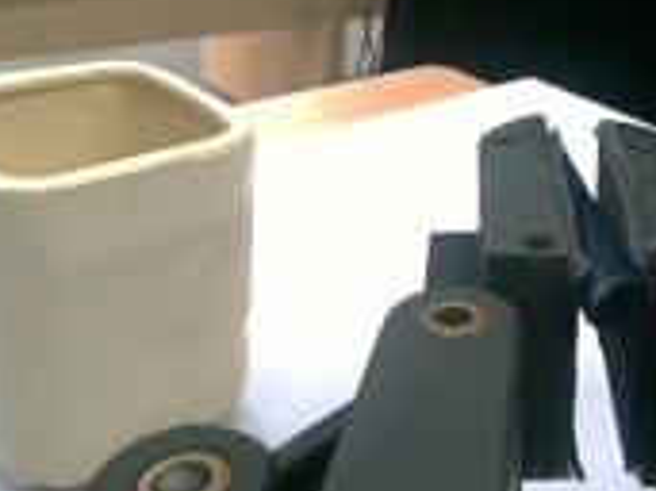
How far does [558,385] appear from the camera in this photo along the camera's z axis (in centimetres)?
8.3

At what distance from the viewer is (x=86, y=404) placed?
258 millimetres

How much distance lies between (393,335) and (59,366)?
191 mm

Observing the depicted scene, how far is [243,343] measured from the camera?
29.1cm

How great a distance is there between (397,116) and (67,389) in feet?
1.167

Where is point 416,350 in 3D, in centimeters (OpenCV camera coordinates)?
(0.8, 0.9, 7.1)

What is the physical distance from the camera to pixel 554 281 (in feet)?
0.263

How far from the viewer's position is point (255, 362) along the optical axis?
33.6cm

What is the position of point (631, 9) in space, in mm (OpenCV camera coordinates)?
(465, -365, 1207)

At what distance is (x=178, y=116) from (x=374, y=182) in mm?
201

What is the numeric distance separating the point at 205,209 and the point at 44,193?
0.148 feet

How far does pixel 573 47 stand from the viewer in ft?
4.306

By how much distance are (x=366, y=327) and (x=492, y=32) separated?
120.3 centimetres

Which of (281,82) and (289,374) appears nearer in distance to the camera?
(289,374)

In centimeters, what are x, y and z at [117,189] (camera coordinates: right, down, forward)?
(-5.3, -1.5, 23.1)

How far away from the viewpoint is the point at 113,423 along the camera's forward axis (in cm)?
26.8

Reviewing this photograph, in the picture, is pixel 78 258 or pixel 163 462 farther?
pixel 78 258

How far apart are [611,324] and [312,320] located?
0.920 feet

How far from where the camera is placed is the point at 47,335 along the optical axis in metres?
0.241

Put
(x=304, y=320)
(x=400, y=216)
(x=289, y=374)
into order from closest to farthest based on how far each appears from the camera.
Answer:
(x=289, y=374) < (x=304, y=320) < (x=400, y=216)

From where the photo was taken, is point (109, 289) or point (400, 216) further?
point (400, 216)

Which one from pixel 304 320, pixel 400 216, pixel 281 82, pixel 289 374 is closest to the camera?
pixel 289 374

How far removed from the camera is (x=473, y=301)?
3.04 inches
